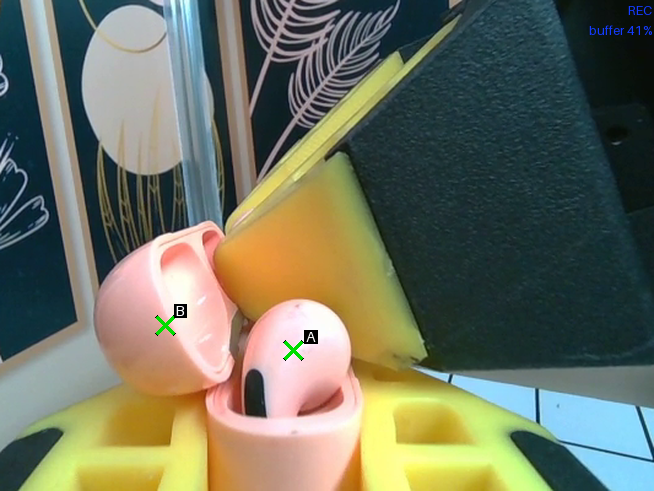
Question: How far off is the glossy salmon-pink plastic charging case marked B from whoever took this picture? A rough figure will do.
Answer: 7 cm

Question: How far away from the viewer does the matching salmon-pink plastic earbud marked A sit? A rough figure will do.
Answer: 7 cm

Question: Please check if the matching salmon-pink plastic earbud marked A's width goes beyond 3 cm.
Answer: no

